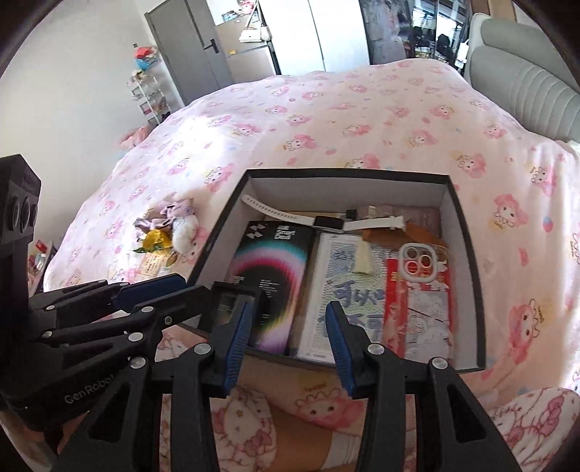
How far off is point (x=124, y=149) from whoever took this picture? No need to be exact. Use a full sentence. Relative to the camera, point (x=124, y=149) sits at a depth of 159 cm.
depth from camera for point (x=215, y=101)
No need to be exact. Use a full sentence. The camera sees point (x=215, y=101) at a depth of 89 cm.
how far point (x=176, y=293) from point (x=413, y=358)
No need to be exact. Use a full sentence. Between point (x=176, y=293) and point (x=413, y=358), the distance is 22 cm.
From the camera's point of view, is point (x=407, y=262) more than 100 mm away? Yep
